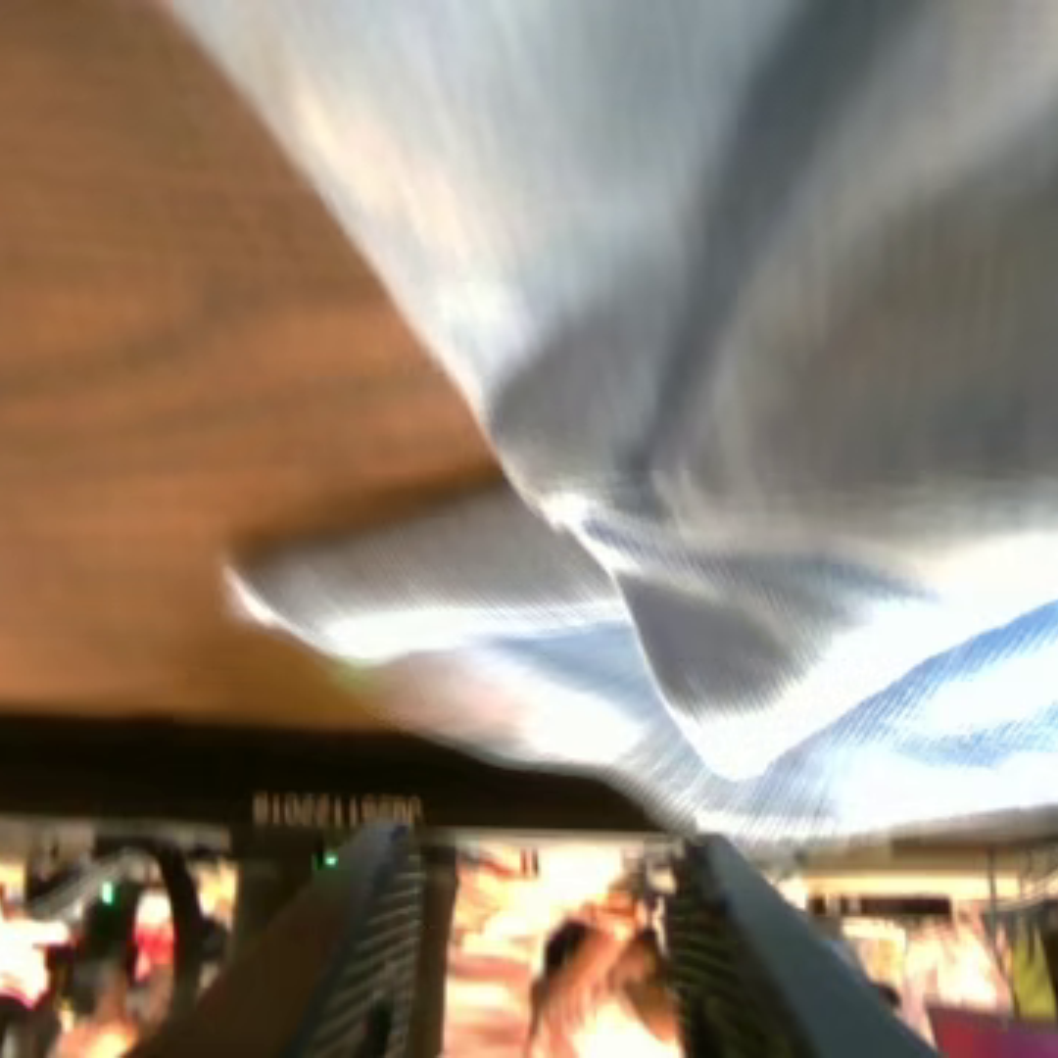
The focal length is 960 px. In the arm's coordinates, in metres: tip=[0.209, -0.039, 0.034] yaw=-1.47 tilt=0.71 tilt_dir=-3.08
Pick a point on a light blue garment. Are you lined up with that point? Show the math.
Light blue garment: pixel (944, 304)
Where the gripper would land if lowered vertically: (560, 465)
Gap right in the picture ≈ 0.032 m
Gap up in the picture ≈ 0.035 m
Picture right, in the arm's axes = (cos(yaw), sin(yaw)) = (cos(-1.47), sin(-1.47)) = (0.101, -0.995)
Picture up, in the arm's axes = (-sin(yaw), cos(yaw)) = (0.995, 0.101)
Move = gap right * picture right + gap up * picture up = 0.032 * (0.101, -0.995) + 0.035 * (0.995, 0.101) = (0.038, -0.028) m
Target = tip + move = (0.209, -0.039) + (0.038, -0.028) = (0.247, -0.067) m
Length of the move = sqrt(0.038^2 + (-0.028)^2) = 0.047 m
Lined up (within 0.02 m)? 0.047 >= 0.02, so no
